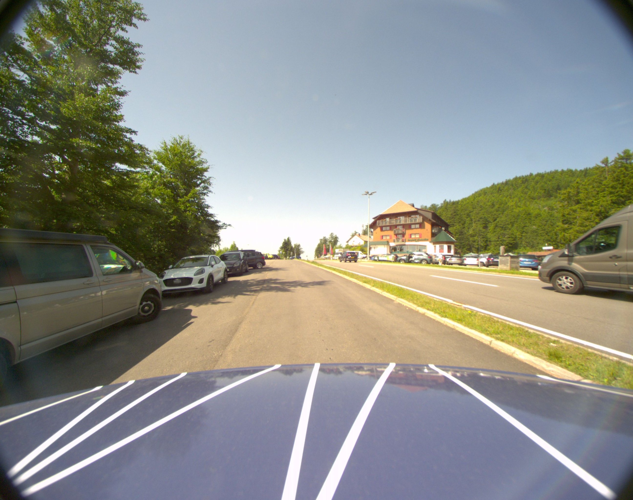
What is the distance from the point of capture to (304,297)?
781 centimetres

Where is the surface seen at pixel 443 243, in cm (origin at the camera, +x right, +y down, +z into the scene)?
(3503, -265, 6214)

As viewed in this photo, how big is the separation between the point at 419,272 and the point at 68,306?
15997mm

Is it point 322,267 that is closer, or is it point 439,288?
point 439,288

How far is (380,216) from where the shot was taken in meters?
73.7

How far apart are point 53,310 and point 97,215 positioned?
17.8ft

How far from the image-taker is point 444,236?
6225cm

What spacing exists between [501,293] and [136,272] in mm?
10650

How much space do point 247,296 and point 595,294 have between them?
10.4m

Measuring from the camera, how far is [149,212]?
31.0ft

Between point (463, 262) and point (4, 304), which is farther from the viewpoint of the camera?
point (463, 262)

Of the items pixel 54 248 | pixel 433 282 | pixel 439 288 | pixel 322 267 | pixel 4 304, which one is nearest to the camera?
pixel 4 304

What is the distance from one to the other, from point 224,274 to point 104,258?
22.6 feet

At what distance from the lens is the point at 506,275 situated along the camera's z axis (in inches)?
473

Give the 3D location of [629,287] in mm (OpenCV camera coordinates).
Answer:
(7600, 845, 5411)

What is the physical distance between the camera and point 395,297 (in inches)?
270

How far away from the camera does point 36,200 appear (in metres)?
6.70

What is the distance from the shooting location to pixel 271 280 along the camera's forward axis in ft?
39.6

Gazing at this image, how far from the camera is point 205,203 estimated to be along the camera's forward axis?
57.5 ft

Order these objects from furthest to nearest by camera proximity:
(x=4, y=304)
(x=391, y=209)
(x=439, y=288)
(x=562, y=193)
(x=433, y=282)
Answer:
1. (x=391, y=209)
2. (x=562, y=193)
3. (x=433, y=282)
4. (x=439, y=288)
5. (x=4, y=304)

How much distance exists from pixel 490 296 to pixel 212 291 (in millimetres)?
10303

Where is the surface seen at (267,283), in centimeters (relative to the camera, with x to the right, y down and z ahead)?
(-250, 155, 1113)

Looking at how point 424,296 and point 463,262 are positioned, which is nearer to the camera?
point 424,296
